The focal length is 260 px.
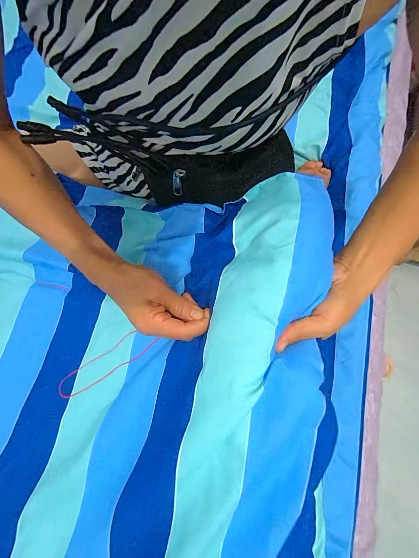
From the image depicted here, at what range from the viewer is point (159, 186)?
355mm

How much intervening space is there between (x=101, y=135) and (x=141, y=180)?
0.07 meters

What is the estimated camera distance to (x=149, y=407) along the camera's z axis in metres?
0.30

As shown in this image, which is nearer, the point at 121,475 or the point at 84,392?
the point at 121,475

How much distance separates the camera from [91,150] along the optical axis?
0.46 m

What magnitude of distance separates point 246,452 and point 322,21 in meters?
0.33

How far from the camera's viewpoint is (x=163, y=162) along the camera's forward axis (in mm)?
319

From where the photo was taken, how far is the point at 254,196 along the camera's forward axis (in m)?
0.31

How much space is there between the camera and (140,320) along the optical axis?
263 millimetres

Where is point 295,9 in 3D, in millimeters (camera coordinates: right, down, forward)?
(52, -163, 158)

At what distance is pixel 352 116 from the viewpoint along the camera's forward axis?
57.5 cm

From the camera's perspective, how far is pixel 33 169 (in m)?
0.27

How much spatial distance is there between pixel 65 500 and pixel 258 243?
0.39 metres

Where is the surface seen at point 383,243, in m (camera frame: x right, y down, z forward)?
(0.180, -0.037, 0.269)

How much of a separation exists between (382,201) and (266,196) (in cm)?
12.2

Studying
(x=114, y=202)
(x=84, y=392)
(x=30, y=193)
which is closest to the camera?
(x=30, y=193)

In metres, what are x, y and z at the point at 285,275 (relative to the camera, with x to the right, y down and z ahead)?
(0.068, -0.003, 0.234)

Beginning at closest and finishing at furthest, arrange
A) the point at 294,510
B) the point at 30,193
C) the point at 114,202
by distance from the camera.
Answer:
the point at 294,510
the point at 30,193
the point at 114,202

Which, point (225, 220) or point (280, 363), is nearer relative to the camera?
point (280, 363)

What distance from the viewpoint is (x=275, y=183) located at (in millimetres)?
281

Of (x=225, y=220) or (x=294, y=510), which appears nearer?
(x=294, y=510)

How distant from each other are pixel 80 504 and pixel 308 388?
31.5 centimetres

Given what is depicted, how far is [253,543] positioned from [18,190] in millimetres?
417
